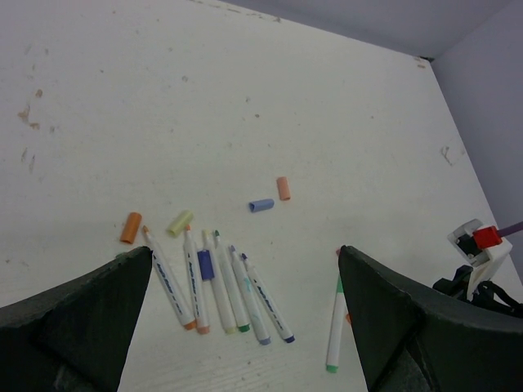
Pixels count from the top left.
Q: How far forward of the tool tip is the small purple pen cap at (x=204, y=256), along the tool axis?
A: 0.097 m
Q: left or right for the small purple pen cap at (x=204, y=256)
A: Left
